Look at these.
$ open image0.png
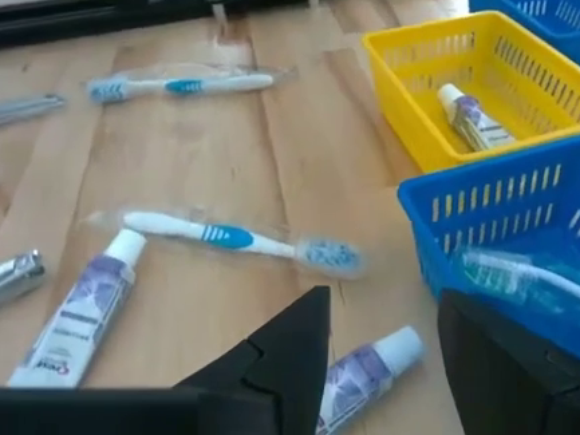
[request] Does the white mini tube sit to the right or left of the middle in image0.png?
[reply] left
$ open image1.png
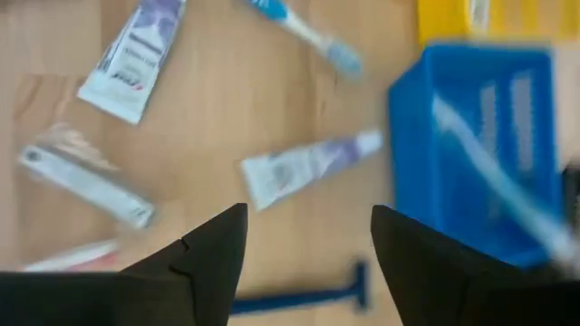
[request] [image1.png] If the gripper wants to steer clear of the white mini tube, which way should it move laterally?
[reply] right
